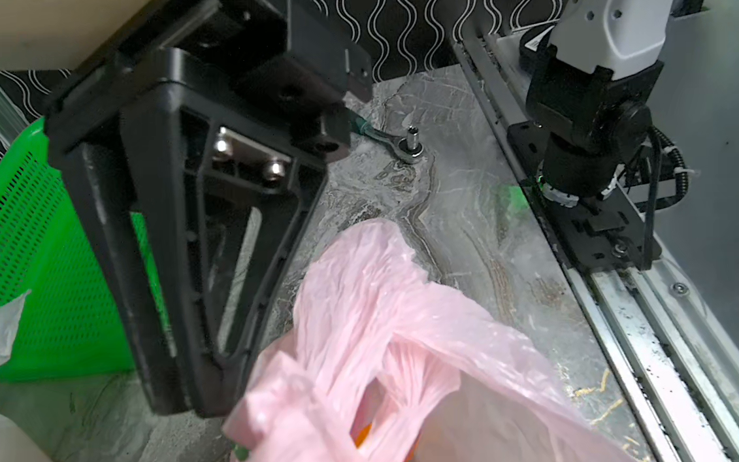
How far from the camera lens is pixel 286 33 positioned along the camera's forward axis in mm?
109

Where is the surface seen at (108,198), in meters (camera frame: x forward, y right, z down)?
(0.115, -0.075, -0.009)

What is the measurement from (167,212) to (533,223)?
17.11 inches

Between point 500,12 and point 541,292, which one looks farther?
point 500,12

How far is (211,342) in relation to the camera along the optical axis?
0.365 ft

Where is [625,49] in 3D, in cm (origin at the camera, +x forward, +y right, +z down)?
(34.9, 17.9, -12.1)

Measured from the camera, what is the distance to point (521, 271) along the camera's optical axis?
1.475 feet

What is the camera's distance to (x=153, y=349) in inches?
4.55

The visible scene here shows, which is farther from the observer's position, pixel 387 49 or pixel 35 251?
pixel 387 49

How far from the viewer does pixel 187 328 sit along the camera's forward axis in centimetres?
10.7

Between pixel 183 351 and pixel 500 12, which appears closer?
pixel 183 351

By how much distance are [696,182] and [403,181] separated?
0.29 metres

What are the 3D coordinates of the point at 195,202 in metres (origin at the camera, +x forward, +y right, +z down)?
(0.107, -0.045, -0.007)

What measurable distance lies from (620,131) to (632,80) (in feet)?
0.12

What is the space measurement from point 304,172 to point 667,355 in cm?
37.9

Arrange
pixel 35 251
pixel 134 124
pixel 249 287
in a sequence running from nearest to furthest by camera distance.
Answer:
pixel 134 124
pixel 249 287
pixel 35 251

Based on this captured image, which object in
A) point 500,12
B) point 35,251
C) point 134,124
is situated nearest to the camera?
point 134,124

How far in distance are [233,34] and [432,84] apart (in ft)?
1.89

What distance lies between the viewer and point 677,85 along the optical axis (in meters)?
0.59

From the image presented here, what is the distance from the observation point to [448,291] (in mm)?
160

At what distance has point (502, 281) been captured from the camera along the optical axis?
17.50 inches

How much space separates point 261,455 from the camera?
3.15 inches

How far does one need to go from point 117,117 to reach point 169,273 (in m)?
0.04
